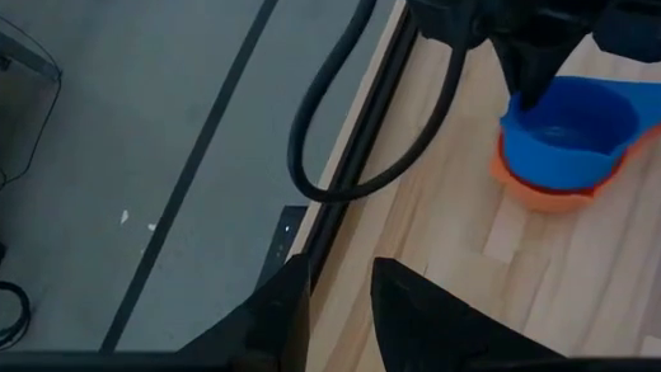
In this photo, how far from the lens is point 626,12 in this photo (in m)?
0.202

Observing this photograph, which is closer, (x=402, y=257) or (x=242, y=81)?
(x=402, y=257)

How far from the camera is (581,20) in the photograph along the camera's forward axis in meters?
0.229

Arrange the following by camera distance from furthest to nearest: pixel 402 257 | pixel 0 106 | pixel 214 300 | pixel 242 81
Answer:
pixel 0 106 → pixel 242 81 → pixel 214 300 → pixel 402 257

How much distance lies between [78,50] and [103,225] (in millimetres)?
1189

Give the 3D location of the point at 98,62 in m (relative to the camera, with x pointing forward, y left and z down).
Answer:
(2.194, 1.264, -0.671)

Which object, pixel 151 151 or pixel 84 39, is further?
pixel 84 39

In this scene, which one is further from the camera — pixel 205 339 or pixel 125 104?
pixel 125 104

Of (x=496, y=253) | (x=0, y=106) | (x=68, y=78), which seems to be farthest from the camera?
(x=0, y=106)

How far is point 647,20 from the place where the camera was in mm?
197

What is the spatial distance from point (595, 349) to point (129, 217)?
5.806ft

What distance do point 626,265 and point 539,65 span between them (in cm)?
17.0

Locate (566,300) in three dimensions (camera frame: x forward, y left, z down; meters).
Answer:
(0.324, -0.183, 0.089)

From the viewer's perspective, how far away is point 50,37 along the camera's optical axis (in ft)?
8.116

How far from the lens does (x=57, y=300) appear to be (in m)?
1.710

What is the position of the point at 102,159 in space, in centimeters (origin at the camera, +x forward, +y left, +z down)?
(191.4, 109.4, -12.8)

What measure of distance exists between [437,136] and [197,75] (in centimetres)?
167.9

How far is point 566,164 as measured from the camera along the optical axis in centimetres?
27.9

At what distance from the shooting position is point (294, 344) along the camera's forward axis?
0.241 ft

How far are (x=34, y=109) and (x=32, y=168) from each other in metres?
0.398

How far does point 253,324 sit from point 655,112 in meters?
0.321

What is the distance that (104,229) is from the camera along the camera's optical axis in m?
1.751

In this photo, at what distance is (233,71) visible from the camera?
5.866 feet
